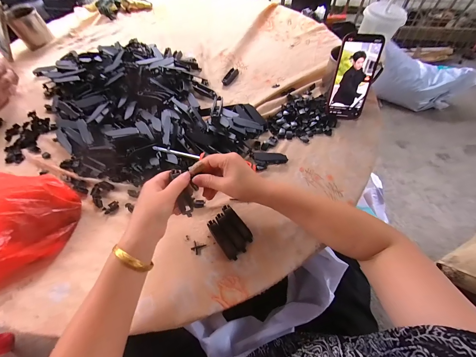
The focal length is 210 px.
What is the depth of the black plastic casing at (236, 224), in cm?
36.9
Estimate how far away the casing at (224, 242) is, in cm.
35.7
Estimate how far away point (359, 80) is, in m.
0.433
